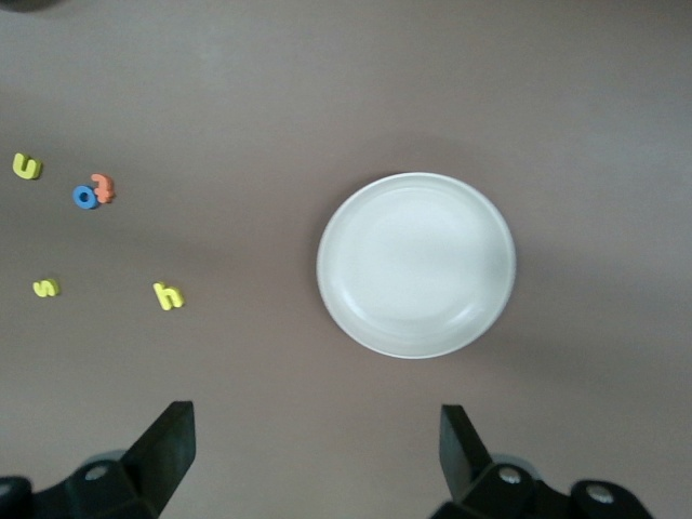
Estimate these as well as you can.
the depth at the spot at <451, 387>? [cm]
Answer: 48.5
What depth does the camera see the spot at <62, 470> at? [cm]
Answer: 57.0
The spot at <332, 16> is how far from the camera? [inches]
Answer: 15.5
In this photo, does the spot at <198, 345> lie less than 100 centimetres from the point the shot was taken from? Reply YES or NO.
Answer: YES.
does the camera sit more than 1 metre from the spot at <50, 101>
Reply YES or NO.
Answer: NO.
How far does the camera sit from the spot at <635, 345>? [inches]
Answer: 17.9
